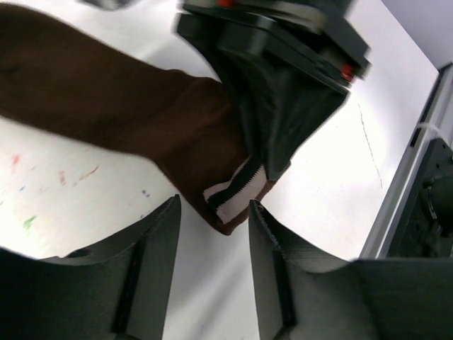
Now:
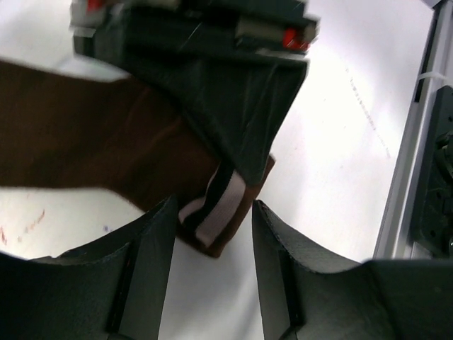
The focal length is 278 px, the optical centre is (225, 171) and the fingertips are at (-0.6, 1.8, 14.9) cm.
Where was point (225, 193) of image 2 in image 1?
[250, 182]
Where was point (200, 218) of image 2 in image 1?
[223, 199]
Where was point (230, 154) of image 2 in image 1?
[269, 149]
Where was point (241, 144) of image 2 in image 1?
[278, 144]
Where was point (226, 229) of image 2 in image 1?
[241, 214]
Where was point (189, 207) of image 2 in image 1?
[214, 188]
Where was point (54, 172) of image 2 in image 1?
[109, 135]
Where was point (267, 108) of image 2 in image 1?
[304, 120]
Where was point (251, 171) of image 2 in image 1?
[274, 169]
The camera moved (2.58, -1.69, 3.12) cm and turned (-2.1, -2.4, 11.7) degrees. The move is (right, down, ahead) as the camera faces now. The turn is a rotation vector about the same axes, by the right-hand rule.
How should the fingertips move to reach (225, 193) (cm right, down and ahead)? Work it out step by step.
In image 1: (250, 182)
Lens distortion: small
Corrected for the turn = (250, 182) rotated by (2.1, 2.4, -11.7) degrees = (262, 165)
Parallax in x = 262 - 225 = 37 px
Pixels from centre = 262 - 225 = 37 px
Depth = (focal length × move right - pixels from centre × move ahead) / parallax = (278 × 2.58 - 37 × 3.12) / 37 = (717.24 - 115.44) / 37 = 601.8 / 37 = 16.3 cm
Right of the camera = (x - centre x) × depth / focal length = (225 - 225) × 16.3 / 278 = 0.0 cm
Down from the camera = (y - centre y) × depth / focal length = (193 - 171) × 16.3 / 278 = 1.3 cm
Offset = (right, down, depth) - fingertips = (0.0, 1.3, 16.3) - (-0.6, 1.8, 14.9) = (0.6, -0.5, 1.4) cm
Would the fingertips close on that exact spot? maybe
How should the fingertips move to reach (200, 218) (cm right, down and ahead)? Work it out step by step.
In image 1: (223, 199)
Lens distortion: small
Corrected for the turn = (223, 199) rotated by (2.1, 2.4, -11.7) degrees = (239, 187)
Parallax in x = 239 - 200 = 39 px
Pixels from centre = 239 - 225 = 14 px
Depth = (focal length × move right - pixels from centre × move ahead) / parallax = (278 × 2.58 - 14 × 3.12) / 39 = (717.24 - 43.68) / 39 = 673.56 / 39 = 17.3 cm
Right of the camera = (x - centre x) × depth / focal length = (200 - 225) × 17.3 / 278 = -1.6 cm
Down from the camera = (y - centre y) × depth / focal length = (218 - 171) × 17.3 / 278 = 2.9 cm
Offset = (right, down, depth) - fingertips = (-1.6, 2.9, 17.3) - (-0.6, 1.8, 14.9) = (-1.0, 1.1, 2.4) cm
Would the fingertips close on that exact spot? no
